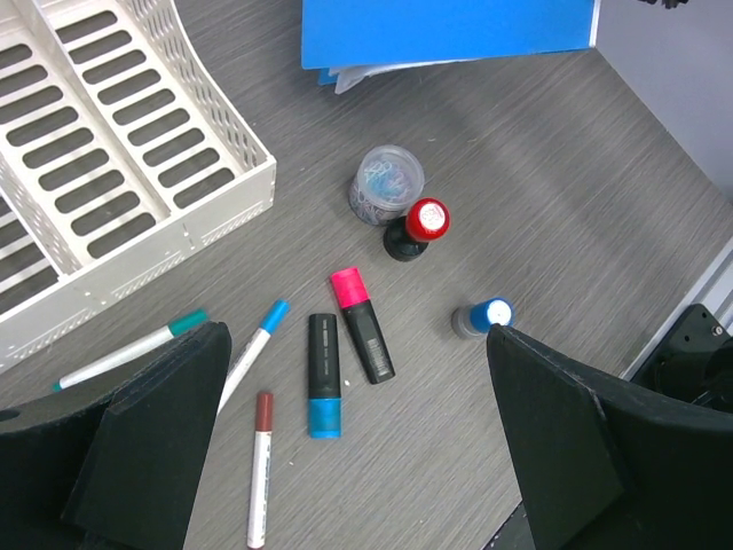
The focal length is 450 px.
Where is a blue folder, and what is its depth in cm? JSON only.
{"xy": [347, 33], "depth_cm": 36.8}
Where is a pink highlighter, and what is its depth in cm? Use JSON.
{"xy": [349, 289], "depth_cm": 40.2}
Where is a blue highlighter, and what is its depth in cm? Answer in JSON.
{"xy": [324, 377], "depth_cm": 38.1}
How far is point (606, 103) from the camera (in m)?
0.55
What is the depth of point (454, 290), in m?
0.45
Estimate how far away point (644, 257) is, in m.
0.51
